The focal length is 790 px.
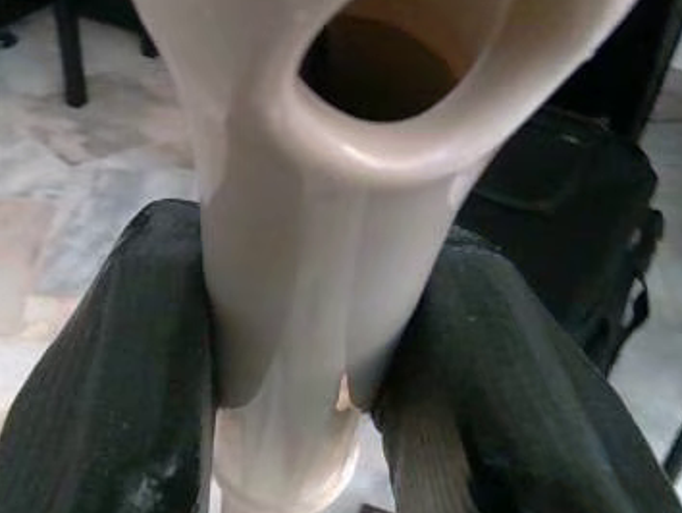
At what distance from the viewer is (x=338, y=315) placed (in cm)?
7.1

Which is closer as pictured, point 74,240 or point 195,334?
point 195,334

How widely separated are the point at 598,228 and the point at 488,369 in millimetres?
955

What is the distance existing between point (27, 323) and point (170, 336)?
1084mm

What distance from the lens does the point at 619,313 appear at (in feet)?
3.251

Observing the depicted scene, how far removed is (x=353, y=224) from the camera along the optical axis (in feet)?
0.203

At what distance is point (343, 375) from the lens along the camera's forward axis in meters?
0.080

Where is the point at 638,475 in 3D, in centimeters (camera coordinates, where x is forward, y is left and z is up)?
(6.5, -2.2, -1.7)

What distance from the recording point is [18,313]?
3.540ft

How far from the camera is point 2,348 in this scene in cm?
103.1

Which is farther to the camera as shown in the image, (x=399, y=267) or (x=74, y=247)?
(x=74, y=247)

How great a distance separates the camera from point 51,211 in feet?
4.068

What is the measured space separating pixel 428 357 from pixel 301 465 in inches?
1.50

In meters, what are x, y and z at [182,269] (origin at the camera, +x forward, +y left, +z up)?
(0.083, 0.017, -0.001)

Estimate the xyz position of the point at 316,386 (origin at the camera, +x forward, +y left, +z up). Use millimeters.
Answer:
(81, 3, -13)

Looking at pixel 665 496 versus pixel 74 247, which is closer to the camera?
pixel 665 496

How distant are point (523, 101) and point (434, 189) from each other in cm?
1.0

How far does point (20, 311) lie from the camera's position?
1079 millimetres

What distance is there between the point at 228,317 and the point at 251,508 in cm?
5.6

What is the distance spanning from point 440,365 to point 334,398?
0.015 m

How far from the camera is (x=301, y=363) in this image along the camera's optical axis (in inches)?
3.02
